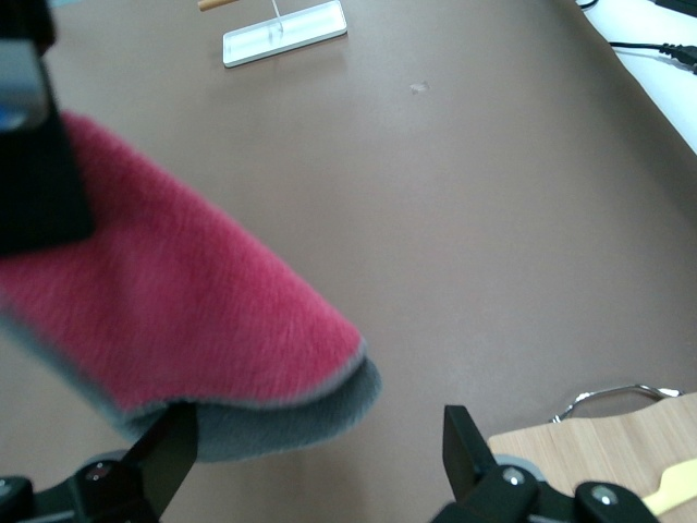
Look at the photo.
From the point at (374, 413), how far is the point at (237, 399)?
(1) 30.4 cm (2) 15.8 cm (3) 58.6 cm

(1)

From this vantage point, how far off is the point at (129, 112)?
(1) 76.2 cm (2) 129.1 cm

(1)

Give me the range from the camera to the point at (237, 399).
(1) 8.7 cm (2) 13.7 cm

(2)

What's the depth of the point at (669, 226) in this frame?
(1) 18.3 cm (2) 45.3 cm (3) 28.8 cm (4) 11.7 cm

(2)

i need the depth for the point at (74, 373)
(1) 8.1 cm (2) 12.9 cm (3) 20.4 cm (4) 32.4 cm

(2)

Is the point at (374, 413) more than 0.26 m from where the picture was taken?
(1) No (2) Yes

(2)

